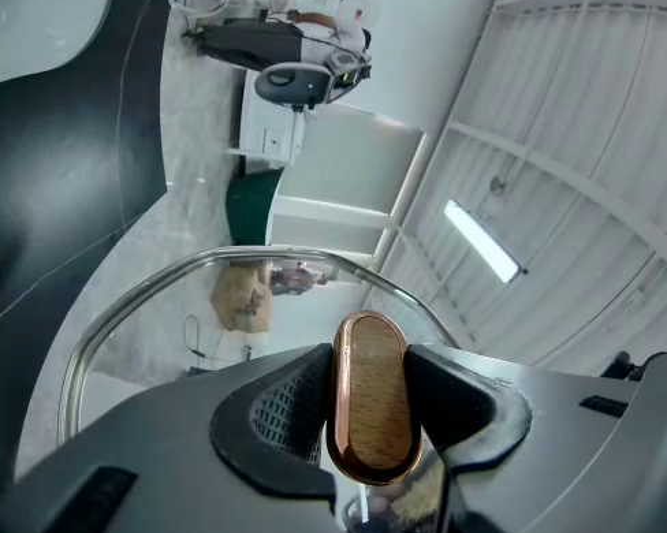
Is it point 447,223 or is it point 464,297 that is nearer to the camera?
point 464,297

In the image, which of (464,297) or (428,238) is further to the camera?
(428,238)

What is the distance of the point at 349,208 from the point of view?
3.400m

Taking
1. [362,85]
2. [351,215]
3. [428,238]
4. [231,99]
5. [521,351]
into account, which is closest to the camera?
[521,351]

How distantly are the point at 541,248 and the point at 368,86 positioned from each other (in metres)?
2.696

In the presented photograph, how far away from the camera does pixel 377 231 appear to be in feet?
12.364

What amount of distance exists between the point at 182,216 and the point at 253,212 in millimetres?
1036

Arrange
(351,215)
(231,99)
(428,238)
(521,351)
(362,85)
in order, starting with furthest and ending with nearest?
(351,215) > (428,238) > (362,85) > (231,99) > (521,351)

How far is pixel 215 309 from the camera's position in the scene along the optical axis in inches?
99.05

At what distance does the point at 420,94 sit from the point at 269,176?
2.293m

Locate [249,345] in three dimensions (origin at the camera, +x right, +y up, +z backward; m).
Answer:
(-1.827, -1.700, -4.352)

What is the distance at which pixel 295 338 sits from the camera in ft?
17.462

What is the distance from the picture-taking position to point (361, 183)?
10.215 feet

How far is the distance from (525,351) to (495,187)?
1518mm

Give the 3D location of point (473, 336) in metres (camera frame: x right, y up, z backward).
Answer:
(1.534, -0.836, -1.969)

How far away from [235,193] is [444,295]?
2.938m

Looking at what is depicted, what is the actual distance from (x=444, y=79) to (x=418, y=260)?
2.670 meters

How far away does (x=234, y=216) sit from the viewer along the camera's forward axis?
2.547m

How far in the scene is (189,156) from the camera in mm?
1372

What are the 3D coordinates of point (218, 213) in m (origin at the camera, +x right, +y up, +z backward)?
(-1.340, 0.574, -2.240)

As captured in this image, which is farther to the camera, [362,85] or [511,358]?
[362,85]

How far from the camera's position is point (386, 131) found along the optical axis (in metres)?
2.525

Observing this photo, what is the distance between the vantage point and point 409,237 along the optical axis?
10.970ft
